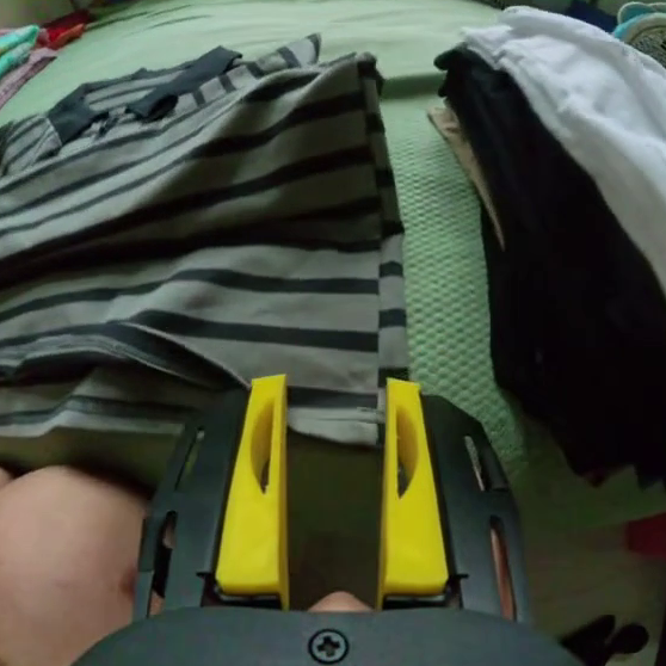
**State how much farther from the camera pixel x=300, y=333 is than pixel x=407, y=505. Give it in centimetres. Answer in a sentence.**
The depth gap between pixel x=407, y=505 and the farther pixel x=300, y=333 is 9.5 cm.

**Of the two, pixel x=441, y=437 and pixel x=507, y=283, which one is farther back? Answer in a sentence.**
Of pixel x=441, y=437 and pixel x=507, y=283, the more distant from the viewpoint is pixel x=507, y=283.

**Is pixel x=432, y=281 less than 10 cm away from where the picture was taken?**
no

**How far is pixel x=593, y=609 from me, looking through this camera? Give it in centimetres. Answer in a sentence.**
The estimated depth of pixel x=593, y=609 from the camera is 40.9 cm.

